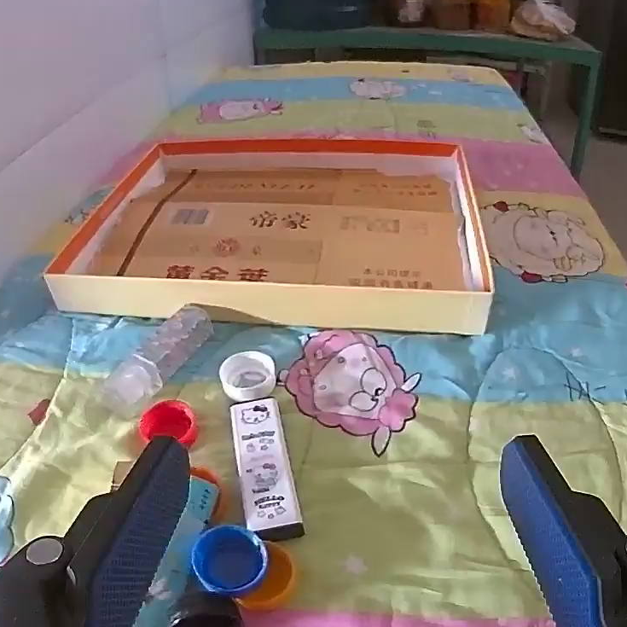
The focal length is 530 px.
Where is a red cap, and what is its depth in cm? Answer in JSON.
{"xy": [169, 422], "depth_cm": 26.8}
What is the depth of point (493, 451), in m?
0.256
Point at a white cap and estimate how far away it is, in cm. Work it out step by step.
Location: (247, 374)
Opposite edges: (220, 381), (276, 370)
Span in pixels = √((276 - 220)² + (381 - 370)²) = 57 px
Physical span ≈ 3.2 cm
Depth = focal length × physical span / span in pixels = 530 × 3.2 / 57 = 29.8 cm
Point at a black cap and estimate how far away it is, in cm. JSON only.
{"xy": [206, 626], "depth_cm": 17.0}
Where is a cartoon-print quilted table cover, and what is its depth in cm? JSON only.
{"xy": [529, 402], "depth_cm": 28.1}
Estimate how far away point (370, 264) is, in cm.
37.6
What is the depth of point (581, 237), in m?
0.414
